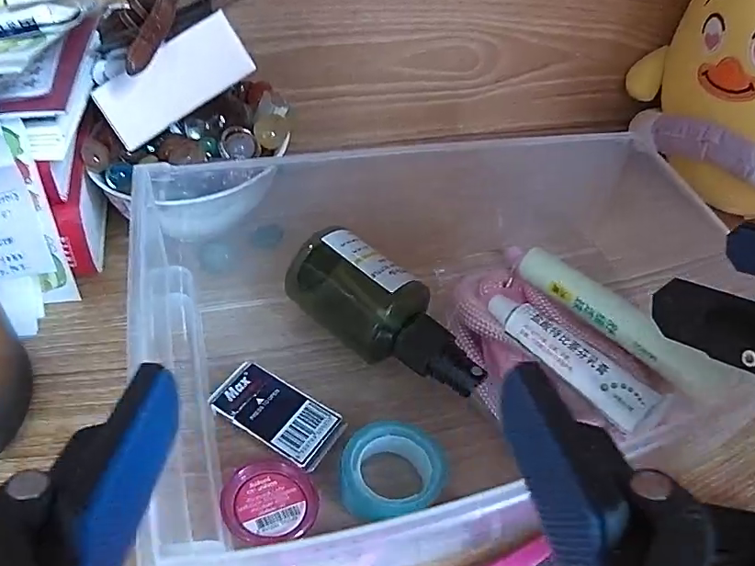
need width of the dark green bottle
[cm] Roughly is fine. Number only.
4
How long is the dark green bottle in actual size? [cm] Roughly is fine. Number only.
9
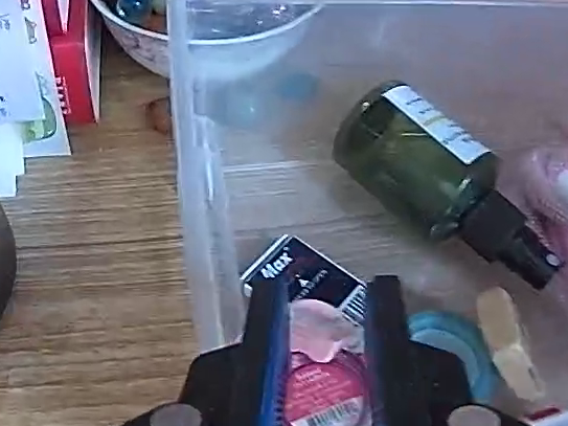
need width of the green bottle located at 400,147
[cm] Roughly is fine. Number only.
4
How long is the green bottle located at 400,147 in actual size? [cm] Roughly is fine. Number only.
9
